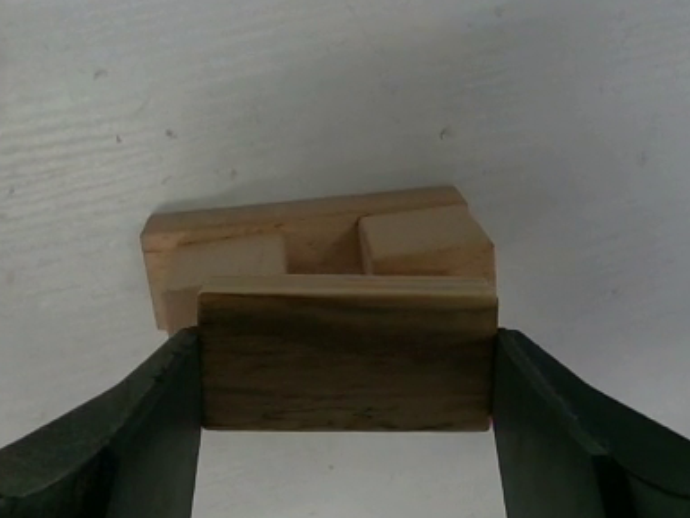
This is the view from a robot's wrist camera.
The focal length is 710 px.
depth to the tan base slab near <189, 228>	189 mm.
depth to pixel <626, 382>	241 mm.
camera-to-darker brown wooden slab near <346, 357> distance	133 mm.
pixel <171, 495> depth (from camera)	87 mm.
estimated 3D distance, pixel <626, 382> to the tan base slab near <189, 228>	156 mm.
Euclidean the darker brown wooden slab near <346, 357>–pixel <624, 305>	132 mm.
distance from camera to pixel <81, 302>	209 mm.
